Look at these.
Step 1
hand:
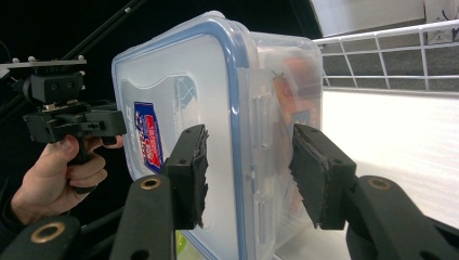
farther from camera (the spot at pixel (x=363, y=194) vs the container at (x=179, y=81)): the container at (x=179, y=81)
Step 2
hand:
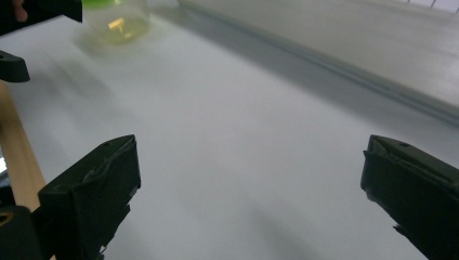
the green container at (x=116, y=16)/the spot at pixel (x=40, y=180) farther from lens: the green container at (x=116, y=16)
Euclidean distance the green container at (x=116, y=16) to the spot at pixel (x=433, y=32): 38 centimeters
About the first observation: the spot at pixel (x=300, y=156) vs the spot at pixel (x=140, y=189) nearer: the spot at pixel (x=140, y=189)
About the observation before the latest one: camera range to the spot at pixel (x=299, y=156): 9 centimeters
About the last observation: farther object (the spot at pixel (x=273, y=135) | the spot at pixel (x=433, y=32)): the spot at pixel (x=433, y=32)
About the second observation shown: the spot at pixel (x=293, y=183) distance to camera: 18 centimeters
